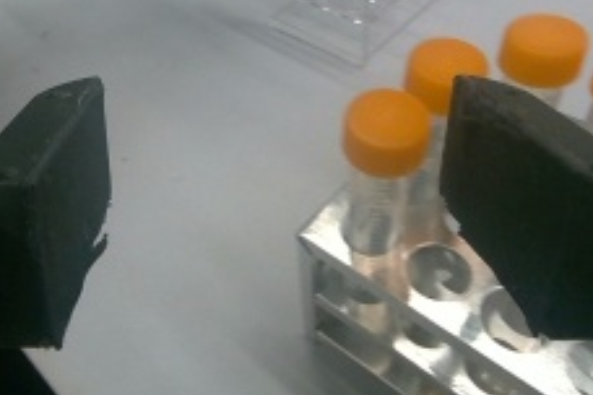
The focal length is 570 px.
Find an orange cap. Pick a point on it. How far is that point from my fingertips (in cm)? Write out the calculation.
Where the fingertips would meet: pixel (280, 155), depth ≈ 11.2 cm
Orange cap: pixel (388, 120), depth ≈ 13.6 cm
Ahead = object depth - fingertip depth = 13.6 - 11.2 = 2.4 cm
Right of the fingertips ≈ 2.8 cm
Down from the fingertips ≈ -0.7 cm
Distance = √(ahead² + right² + down²) = √(2.4² + 2.8² + (-0.7)²) = 3.8 cm
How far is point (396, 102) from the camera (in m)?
0.140
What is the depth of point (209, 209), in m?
0.282
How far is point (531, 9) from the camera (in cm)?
37.0
